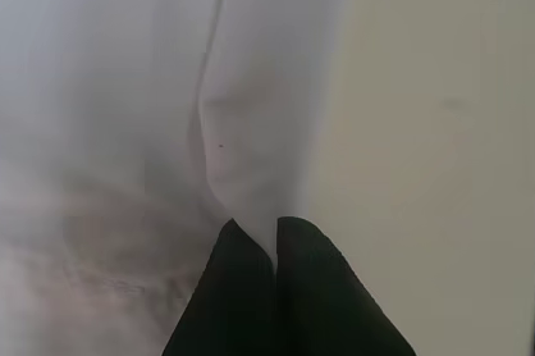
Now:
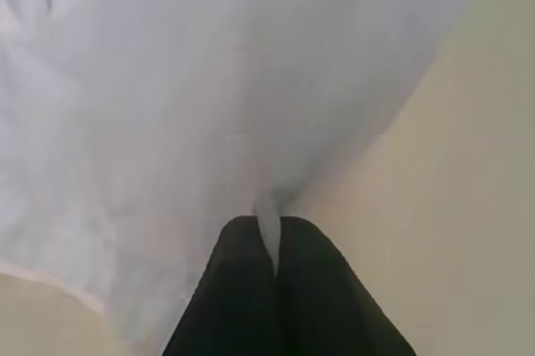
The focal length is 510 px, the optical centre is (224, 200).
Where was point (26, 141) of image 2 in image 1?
out of view
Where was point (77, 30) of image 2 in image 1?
out of view
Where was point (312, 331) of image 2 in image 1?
on the gripper
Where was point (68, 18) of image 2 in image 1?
out of view
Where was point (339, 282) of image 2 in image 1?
on the gripper
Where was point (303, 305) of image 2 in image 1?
on the gripper
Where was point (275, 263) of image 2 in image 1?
on the gripper
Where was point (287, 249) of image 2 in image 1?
on the gripper
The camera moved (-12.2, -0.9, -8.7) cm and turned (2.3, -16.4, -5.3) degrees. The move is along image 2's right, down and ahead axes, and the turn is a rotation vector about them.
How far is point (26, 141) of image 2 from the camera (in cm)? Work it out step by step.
In image 1: out of view, so can't triangulate
Depth ≈ 23.1 cm
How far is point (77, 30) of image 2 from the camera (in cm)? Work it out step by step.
In image 1: out of view, so can't triangulate
Depth ≈ 22.3 cm
